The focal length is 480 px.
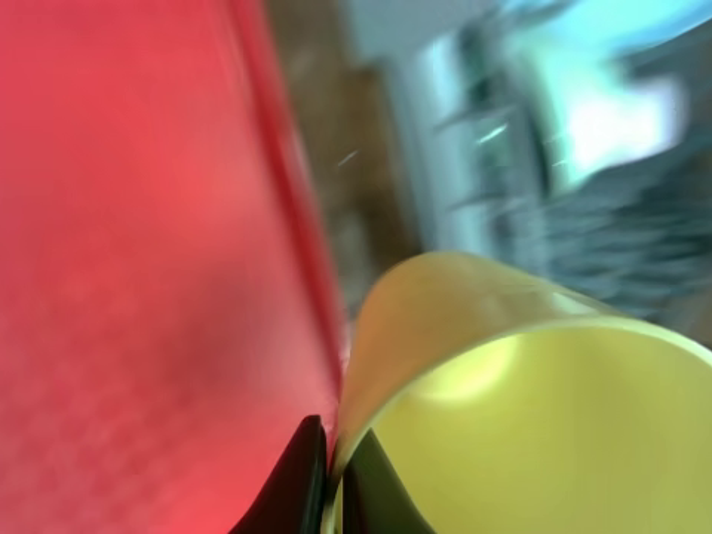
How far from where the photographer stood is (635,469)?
0.105 metres

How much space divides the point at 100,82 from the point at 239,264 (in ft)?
0.371

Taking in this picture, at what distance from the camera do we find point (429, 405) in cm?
14.8

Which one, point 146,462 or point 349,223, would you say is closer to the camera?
point 146,462

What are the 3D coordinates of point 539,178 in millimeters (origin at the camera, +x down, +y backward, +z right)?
(-51, -281, 105)

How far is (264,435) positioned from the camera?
29.4 centimetres

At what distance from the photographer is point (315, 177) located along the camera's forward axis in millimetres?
305

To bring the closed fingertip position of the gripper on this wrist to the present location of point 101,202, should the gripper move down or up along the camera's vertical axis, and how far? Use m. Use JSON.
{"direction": "up", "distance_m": 0.064}

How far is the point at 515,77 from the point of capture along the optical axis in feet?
0.843

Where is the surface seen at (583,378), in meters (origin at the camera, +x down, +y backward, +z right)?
(0.028, -0.120, 0.056)

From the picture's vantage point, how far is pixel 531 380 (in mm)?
135

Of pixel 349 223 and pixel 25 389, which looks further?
pixel 349 223

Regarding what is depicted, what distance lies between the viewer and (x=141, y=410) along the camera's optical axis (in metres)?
0.242

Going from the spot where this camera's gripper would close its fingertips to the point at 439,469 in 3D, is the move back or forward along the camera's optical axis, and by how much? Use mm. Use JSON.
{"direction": "forward", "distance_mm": 35}

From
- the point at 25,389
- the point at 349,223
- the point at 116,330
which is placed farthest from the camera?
the point at 349,223

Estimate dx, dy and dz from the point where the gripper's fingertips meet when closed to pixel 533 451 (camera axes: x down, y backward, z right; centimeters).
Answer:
(1.4, -3.1, 5.0)

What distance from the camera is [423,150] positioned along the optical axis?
12.44 inches

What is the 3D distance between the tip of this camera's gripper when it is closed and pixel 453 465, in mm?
52

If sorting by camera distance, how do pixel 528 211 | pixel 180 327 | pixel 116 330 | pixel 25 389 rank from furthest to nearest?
1. pixel 528 211
2. pixel 180 327
3. pixel 116 330
4. pixel 25 389

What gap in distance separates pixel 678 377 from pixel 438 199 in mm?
239

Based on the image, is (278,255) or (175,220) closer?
(175,220)

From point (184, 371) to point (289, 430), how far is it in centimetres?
8.7

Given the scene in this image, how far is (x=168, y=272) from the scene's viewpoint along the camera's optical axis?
0.803ft

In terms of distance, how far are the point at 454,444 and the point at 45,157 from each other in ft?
0.662

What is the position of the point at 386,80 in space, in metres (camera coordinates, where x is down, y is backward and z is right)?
(-0.130, -0.337, 0.021)

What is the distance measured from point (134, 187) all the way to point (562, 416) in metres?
0.207

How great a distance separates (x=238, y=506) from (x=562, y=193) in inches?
10.54
